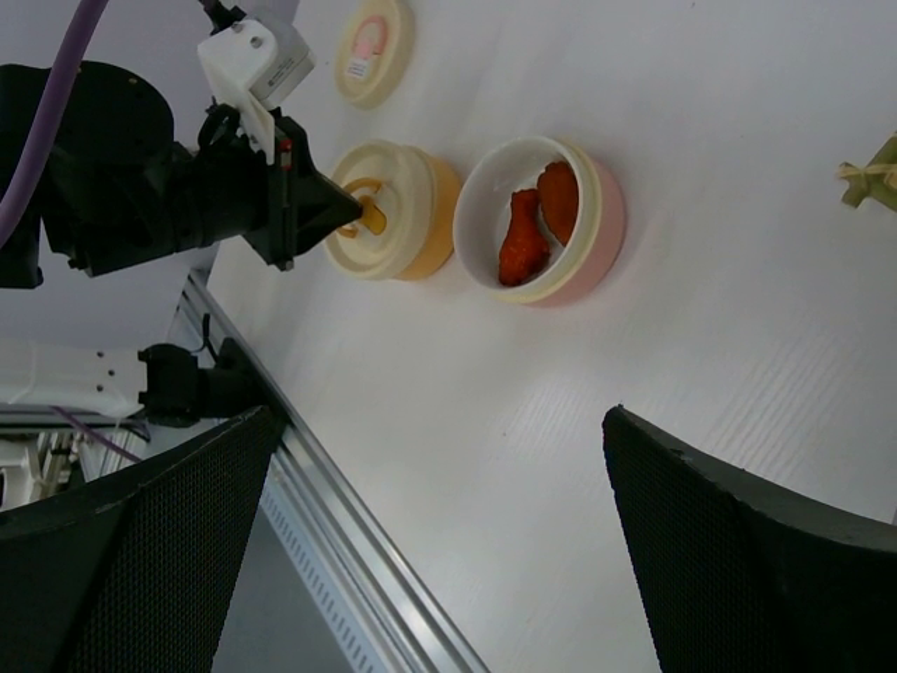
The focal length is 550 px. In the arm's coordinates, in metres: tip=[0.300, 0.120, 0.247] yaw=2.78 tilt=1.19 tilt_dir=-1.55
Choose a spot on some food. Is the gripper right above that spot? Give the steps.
Food: at (524, 253)
Where the gripper would land: (710, 427)
Offset right in the image ≈ -0.103 m
Offset up in the image ≈ 0.119 m
Image right, in the arm's axes = (cos(yaw), sin(yaw)) = (cos(2.78), sin(2.78)) = (-0.935, 0.354)
Image up, in the arm's axes = (-sin(yaw), cos(yaw)) = (-0.354, -0.935)
Move = offset right × image right + offset up × image up = -0.103 × (-0.935, 0.354) + 0.119 × (-0.354, -0.935) = (0.054, -0.148) m
Target = tip + move = (0.300, 0.120) + (0.054, -0.148) = (0.354, -0.028) m
Distance to move = √(0.054² + (-0.148)²) = 0.158 m
Lined up (within 0.02 m)? 0.158 ≥ 0.02, so no
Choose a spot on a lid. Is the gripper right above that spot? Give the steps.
Lid: at (384, 174)
Where the gripper would land: (710, 427)
Offset right in the image ≈ -0.223 m
Offset up in the image ≈ 0.208 m
Image right, in the arm's axes = (cos(yaw), sin(yaw)) = (cos(2.78), sin(2.78)) = (-0.935, 0.354)
Image up, in the arm's axes = (-sin(yaw), cos(yaw)) = (-0.354, -0.935)
Move = offset right × image right + offset up × image up = -0.223 × (-0.935, 0.354) + 0.208 × (-0.354, -0.935) = (0.135, -0.273) m
Target = tip + move = (0.300, 0.120) + (0.135, -0.273) = (0.435, -0.153) m
Distance to move = √(0.135² + (-0.273)²) = 0.305 m
Lined up (within 0.02 m)? 0.305 ≥ 0.02, so no
